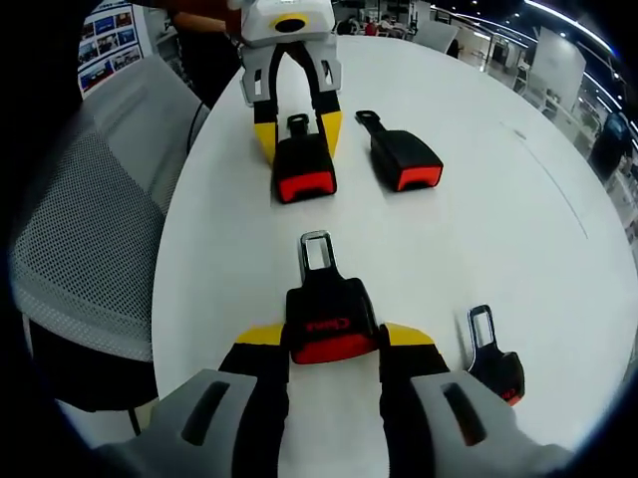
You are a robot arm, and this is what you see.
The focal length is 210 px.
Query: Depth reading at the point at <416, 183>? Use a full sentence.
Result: In camera coordinates, the point at <416, 183> has a depth of 17.2cm.
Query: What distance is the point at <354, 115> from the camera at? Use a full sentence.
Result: The point at <354, 115> has a depth from the camera of 25.7cm.
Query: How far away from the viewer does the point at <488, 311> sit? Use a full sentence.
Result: The point at <488, 311> appears at a camera distance of 11.5cm.
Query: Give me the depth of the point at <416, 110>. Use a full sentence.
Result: In camera coordinates, the point at <416, 110> has a depth of 27.4cm.
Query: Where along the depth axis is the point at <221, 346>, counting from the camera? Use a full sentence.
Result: The camera's distance to the point at <221, 346> comes out to 11.7cm.
